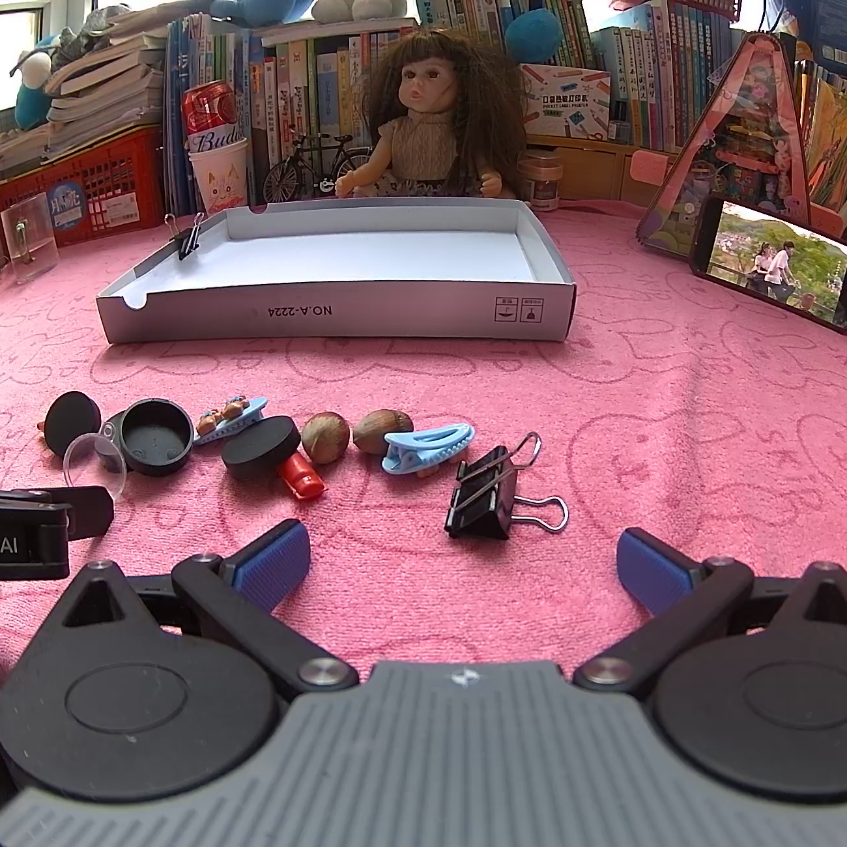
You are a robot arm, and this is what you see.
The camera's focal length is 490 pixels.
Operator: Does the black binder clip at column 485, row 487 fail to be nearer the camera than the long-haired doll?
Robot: no
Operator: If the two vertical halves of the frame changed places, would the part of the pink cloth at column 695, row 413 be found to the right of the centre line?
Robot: no
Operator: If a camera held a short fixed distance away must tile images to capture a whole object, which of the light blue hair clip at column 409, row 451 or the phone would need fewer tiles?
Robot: the light blue hair clip
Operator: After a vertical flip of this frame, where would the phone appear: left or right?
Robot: right
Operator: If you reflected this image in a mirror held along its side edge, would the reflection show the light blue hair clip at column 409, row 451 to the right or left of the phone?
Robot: right
